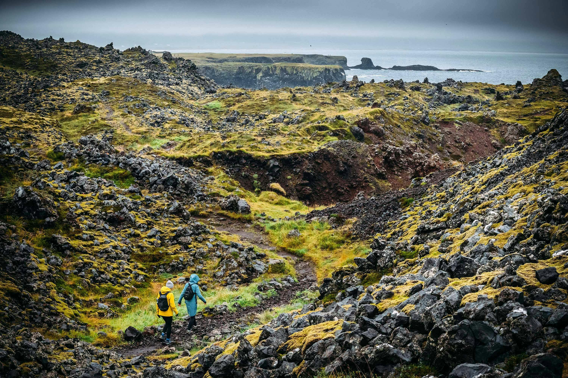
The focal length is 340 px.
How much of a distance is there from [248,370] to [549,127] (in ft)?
72.7

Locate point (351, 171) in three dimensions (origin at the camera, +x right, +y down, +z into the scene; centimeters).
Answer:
(946, -250, 4803)

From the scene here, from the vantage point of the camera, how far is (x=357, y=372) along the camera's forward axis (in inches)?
281

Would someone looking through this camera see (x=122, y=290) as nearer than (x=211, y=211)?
Yes

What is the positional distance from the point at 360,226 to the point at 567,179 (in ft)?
54.0

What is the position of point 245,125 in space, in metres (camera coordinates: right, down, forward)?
(-7.23, -12.00, 63.97)

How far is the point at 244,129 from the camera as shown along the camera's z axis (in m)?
60.7

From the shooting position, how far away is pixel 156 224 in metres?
25.7

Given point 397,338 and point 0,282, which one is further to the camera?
point 0,282

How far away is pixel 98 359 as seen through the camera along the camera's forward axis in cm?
1164

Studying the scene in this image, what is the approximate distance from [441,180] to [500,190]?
15.5 metres

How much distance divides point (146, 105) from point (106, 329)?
2430 inches

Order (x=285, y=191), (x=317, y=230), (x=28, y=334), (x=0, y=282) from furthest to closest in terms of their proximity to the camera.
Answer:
(x=285, y=191)
(x=317, y=230)
(x=0, y=282)
(x=28, y=334)

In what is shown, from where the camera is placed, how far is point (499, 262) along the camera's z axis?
29.0 feet

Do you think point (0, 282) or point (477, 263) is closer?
point (477, 263)

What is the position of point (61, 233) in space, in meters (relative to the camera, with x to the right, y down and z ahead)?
(-12.93, 2.62, 19.83)

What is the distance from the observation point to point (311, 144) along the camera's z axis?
170ft

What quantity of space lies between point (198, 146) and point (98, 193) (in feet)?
77.1

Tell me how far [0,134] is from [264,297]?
33.6 m

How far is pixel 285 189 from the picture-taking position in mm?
43938

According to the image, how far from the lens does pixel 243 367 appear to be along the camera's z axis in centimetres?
912

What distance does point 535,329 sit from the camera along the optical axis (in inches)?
224

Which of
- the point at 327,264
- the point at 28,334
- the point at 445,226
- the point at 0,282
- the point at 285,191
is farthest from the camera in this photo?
the point at 285,191
